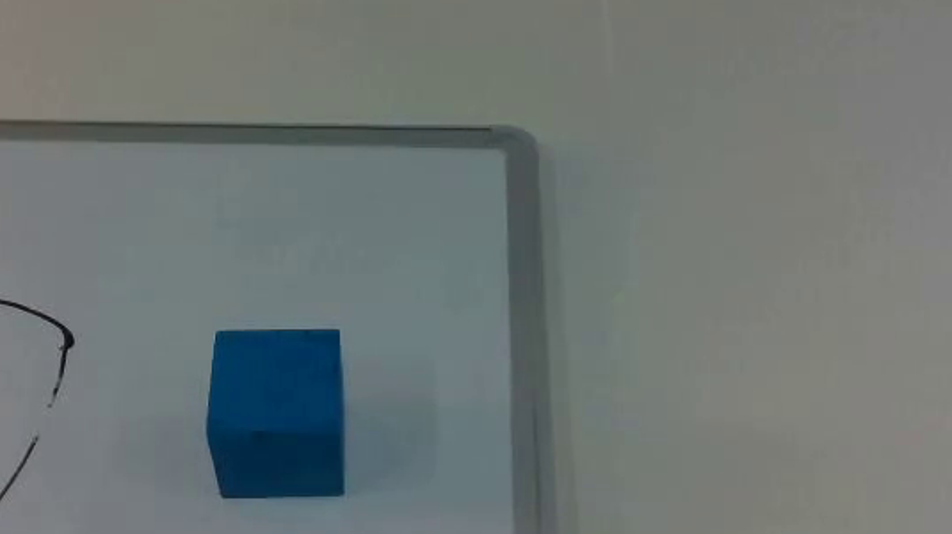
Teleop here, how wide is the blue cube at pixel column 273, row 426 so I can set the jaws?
1.9 in
